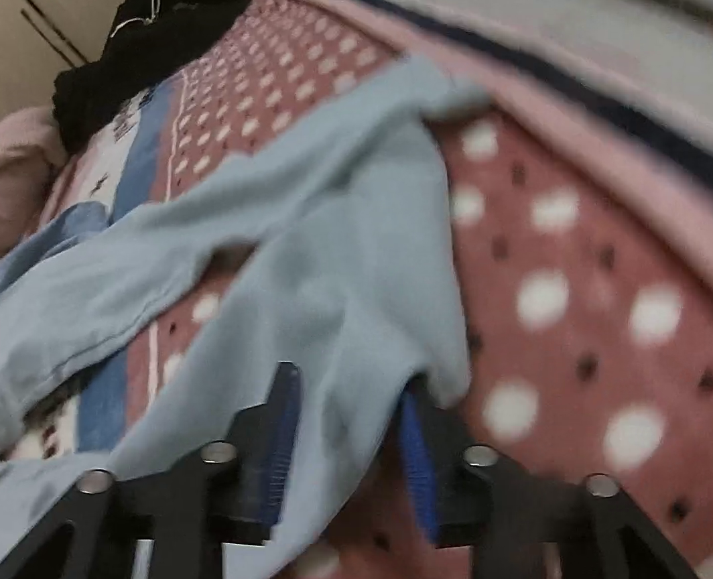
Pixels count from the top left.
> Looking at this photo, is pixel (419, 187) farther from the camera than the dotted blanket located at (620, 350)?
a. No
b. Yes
b. Yes
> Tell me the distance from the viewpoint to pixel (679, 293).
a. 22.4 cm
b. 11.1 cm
b. 11.1 cm
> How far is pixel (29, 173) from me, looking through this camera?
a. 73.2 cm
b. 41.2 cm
a. 73.2 cm
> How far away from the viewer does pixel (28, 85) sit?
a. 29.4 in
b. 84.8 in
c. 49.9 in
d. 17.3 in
c. 49.9 in
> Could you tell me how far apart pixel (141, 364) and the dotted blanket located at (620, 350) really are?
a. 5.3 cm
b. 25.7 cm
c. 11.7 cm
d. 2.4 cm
b. 25.7 cm
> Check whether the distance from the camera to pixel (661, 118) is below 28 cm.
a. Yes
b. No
a. Yes
